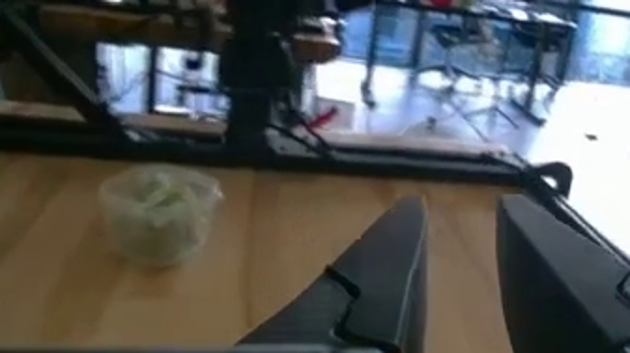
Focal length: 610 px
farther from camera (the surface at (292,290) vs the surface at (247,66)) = The surface at (247,66).
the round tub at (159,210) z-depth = 51.2 cm.
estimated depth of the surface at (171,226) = 51.3 cm.
